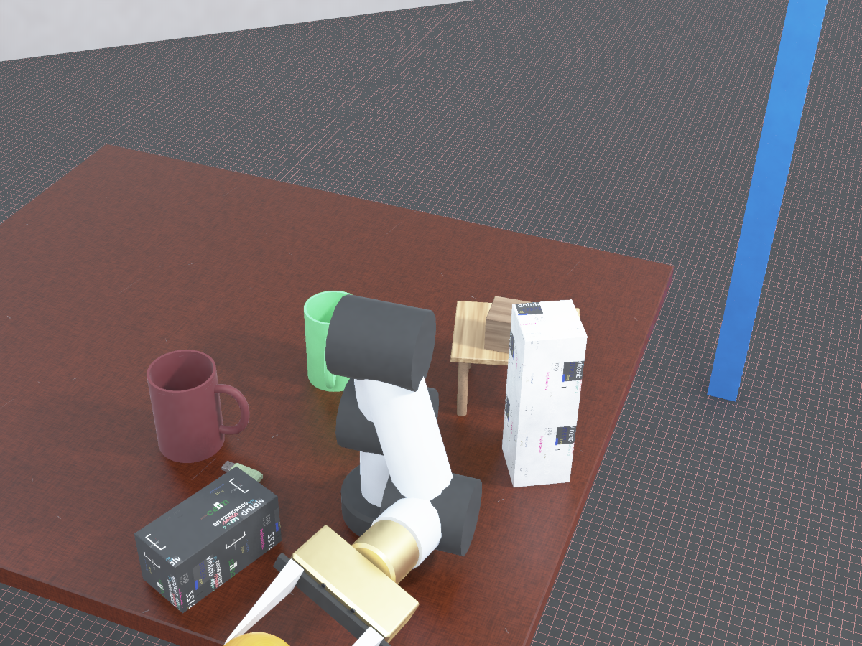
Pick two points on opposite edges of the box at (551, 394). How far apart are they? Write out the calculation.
True span: about 8.1 cm
Edges: (506, 391), (579, 396)
Span in the image = sqrt((579 - 506)^2 + (396 - 391)^2) = 73 px
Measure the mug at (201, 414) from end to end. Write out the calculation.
True span: about 12.5 cm
Edges: (190, 349), (209, 457)
Span in the image = sqrt((209 - 190)^2 + (457 - 349)^2) = 110 px
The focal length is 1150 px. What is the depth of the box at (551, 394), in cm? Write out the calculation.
Depth = focal length * true span / span in the image = 1150 * 8.1 / 73 = 127.6 cm
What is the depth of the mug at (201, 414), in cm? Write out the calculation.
Depth = focal length * true span / span in the image = 1150 * 12.5 / 110 = 130.7 cm
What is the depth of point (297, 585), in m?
1.029
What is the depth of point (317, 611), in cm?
114.5
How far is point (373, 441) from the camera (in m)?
1.146
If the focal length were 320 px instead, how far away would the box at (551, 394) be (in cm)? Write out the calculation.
Depth = focal length * true span / span in the image = 320 * 8.1 / 73 = 35.5 cm
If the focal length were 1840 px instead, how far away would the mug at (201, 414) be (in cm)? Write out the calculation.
Depth = focal length * true span / span in the image = 1840 * 12.5 / 110 = 209.1 cm
